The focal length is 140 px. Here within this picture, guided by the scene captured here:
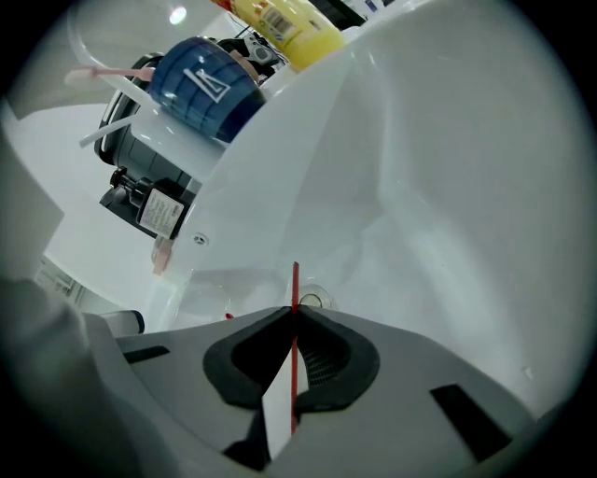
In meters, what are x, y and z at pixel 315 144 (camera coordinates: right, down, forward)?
(0.016, -0.077, 0.105)

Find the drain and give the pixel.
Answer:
(311, 302)

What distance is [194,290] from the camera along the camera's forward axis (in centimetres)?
23.9

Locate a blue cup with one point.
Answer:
(201, 88)

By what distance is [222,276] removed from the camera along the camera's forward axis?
0.232 metres

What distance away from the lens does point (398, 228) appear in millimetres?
118

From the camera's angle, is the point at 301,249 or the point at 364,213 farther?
the point at 301,249

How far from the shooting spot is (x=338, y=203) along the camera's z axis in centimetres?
14.1

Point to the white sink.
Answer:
[438,186]

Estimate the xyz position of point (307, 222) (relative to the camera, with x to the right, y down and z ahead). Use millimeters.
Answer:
(12, -15, 158)

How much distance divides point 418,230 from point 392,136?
0.084 meters

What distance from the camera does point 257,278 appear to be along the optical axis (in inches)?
8.45

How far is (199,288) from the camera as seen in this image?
0.241 m

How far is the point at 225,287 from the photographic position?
23.7 centimetres

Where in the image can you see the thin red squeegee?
(295, 279)

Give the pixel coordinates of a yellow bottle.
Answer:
[289,28]

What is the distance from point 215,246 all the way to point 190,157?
12.5 cm

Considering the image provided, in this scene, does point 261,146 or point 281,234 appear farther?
point 281,234

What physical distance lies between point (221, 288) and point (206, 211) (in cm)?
15.8

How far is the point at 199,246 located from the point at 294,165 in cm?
18.4

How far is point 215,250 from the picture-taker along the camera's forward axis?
0.647 ft

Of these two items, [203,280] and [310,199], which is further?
[203,280]
